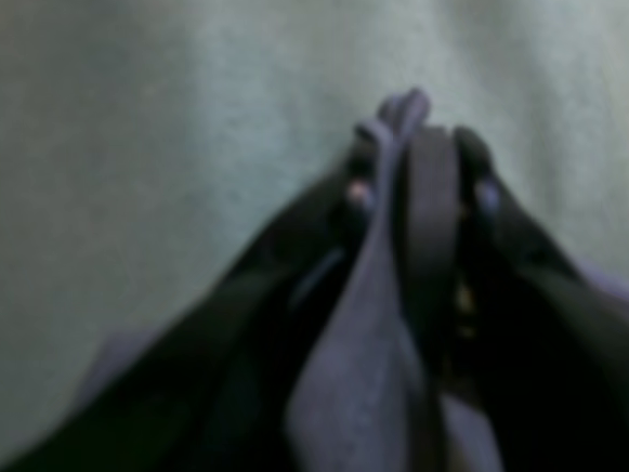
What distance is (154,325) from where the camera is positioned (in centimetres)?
11.9

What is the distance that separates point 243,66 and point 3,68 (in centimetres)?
4.6

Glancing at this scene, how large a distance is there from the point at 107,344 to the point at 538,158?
0.094 m

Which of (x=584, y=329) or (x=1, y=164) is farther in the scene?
(x=1, y=164)

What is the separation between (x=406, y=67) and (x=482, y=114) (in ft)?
0.063

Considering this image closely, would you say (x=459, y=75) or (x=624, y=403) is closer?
(x=624, y=403)

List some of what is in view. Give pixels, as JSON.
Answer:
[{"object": "t-shirt", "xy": [361, 379]}]

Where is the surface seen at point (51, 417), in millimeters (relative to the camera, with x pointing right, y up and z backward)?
(-47, -33, -117)

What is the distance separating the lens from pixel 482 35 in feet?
0.409

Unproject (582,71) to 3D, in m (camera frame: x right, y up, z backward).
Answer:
(0.061, 0.037, -0.123)

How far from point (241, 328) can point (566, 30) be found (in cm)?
10.1

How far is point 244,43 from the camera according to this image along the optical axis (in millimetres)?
125

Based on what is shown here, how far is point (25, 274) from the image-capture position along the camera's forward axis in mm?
120

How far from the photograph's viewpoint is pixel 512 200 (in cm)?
9.7

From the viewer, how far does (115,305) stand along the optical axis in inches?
4.71

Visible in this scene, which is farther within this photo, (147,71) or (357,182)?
(147,71)

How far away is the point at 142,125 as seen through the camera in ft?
0.405

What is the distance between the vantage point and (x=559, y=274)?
8.2cm
